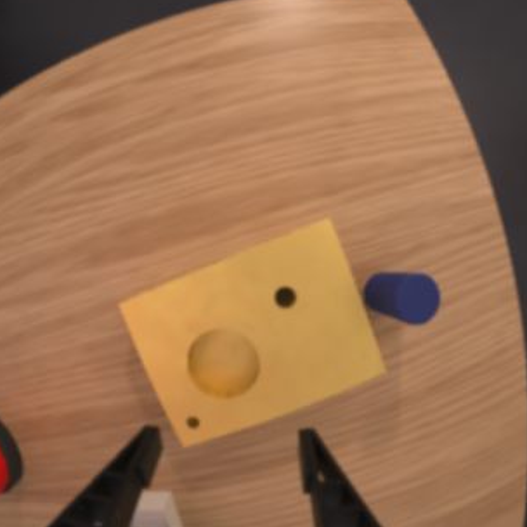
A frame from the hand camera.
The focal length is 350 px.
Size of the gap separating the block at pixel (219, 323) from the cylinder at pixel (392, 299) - 0.4 inches
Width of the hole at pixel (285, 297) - 0.5 inches
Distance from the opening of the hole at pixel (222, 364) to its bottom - 0.6 inches
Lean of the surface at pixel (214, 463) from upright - 90 deg
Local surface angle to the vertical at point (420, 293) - 90 deg
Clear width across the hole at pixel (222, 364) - 1.8 inches
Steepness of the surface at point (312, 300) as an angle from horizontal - 0 deg
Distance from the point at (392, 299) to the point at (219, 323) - 4.0 inches
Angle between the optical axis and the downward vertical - 1 deg
